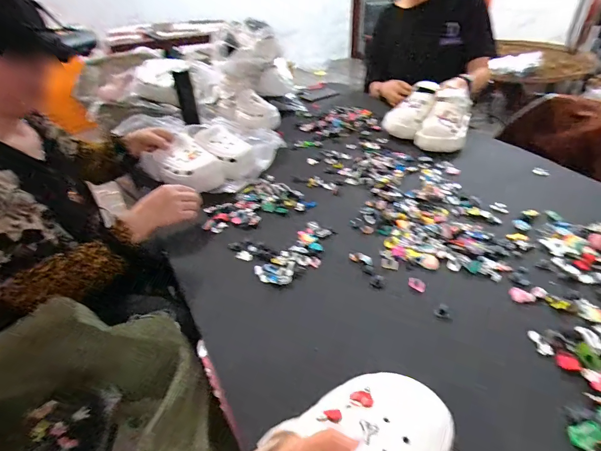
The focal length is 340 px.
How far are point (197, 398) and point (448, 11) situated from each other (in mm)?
1365

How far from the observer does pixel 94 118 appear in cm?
120.1

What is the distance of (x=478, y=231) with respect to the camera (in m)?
0.683

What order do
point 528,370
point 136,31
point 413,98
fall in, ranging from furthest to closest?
point 136,31 > point 413,98 > point 528,370

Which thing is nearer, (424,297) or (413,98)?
(424,297)

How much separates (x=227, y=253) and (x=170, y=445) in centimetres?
31.6

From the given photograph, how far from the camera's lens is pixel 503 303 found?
1.780 feet

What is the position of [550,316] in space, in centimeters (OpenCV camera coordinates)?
(38.0, 13.8, 52.0)

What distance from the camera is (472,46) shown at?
1.199 m

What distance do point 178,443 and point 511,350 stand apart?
50.2 cm

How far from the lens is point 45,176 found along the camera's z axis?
0.703 meters

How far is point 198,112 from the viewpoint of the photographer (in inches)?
45.18

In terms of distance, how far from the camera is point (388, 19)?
4.177 ft

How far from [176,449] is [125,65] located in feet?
4.339

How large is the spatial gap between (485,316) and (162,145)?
0.786 meters

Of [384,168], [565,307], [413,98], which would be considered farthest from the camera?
[413,98]

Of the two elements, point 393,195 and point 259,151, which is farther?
point 259,151

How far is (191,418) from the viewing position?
521 mm

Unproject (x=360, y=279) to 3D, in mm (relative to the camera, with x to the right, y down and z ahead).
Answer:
(105, 95, 600)

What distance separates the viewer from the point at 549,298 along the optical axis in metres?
0.543

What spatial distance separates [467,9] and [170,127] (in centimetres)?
107.5

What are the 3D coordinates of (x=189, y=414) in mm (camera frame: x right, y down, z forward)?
(-170, 289, 521)

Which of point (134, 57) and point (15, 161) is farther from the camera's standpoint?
point (134, 57)
